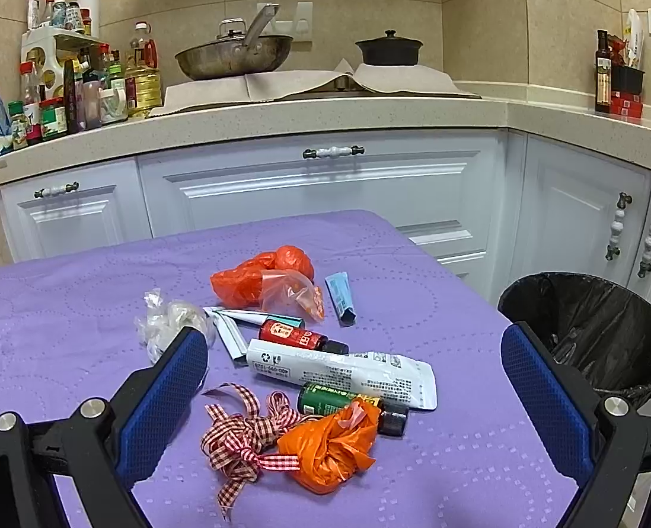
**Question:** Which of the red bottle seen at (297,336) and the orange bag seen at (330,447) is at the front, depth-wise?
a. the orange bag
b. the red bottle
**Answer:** a. the orange bag

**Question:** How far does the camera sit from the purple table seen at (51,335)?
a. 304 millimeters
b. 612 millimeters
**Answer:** a. 304 millimeters

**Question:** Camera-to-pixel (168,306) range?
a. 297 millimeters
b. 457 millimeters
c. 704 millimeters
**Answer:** a. 297 millimeters

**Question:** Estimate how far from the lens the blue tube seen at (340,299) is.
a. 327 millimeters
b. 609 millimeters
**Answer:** a. 327 millimeters

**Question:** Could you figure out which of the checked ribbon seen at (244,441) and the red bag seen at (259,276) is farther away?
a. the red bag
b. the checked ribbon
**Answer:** a. the red bag

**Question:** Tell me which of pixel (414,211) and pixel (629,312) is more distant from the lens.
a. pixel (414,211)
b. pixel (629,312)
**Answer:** a. pixel (414,211)

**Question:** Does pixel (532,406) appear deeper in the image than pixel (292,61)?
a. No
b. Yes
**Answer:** a. No

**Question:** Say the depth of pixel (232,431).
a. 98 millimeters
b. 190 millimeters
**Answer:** b. 190 millimeters

